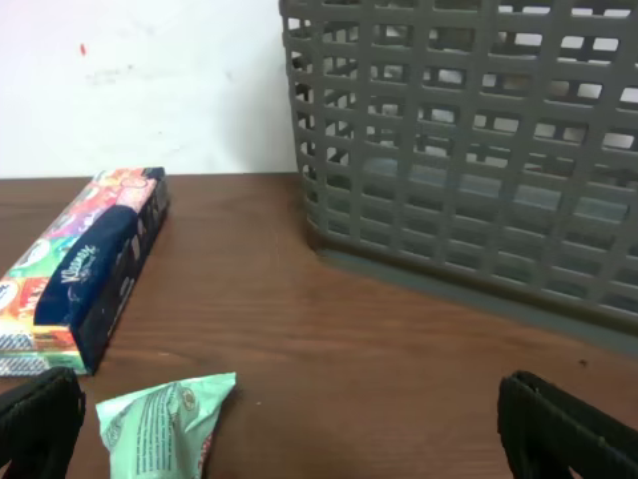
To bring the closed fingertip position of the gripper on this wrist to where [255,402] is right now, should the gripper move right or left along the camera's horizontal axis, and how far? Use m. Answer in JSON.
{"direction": "left", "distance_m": 0.035}

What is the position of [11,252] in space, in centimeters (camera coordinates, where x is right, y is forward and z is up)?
(-32.0, 42.4, -1.3)

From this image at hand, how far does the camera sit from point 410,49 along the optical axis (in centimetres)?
27.6

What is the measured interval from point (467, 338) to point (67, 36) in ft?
1.83

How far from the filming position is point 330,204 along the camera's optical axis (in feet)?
1.27

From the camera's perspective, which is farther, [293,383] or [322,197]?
[322,197]

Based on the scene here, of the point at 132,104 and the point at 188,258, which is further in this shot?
the point at 132,104

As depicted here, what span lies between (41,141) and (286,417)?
20.56 inches

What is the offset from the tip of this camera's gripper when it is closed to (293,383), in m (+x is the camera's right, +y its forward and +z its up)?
(-0.011, 0.208, -0.068)

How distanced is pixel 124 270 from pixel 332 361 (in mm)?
195

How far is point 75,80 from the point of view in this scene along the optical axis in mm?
530

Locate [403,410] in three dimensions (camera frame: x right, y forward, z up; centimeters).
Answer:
(5.5, 28.9, -11.3)

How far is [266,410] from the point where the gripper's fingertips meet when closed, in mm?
206

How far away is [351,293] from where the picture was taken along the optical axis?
392mm

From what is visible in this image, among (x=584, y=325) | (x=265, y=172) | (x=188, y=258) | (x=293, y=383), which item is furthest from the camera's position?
(x=265, y=172)

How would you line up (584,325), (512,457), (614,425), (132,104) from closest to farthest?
(614,425) → (512,457) → (584,325) → (132,104)

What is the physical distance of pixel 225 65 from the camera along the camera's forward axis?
0.55 m

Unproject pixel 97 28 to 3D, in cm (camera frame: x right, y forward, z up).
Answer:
(-26.9, 50.2, 25.6)

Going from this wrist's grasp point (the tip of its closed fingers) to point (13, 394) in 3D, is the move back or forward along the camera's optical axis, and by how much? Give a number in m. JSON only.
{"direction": "back", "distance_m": 0.021}

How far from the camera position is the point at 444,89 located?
280 millimetres

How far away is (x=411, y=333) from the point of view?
1.155 ft

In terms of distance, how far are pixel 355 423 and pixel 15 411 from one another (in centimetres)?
23.8

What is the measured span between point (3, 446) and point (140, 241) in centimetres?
36.2

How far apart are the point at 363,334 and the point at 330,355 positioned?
1.43 inches

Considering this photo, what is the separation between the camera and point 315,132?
1.141 ft

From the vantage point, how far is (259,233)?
0.48 m

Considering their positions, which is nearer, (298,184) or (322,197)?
(322,197)
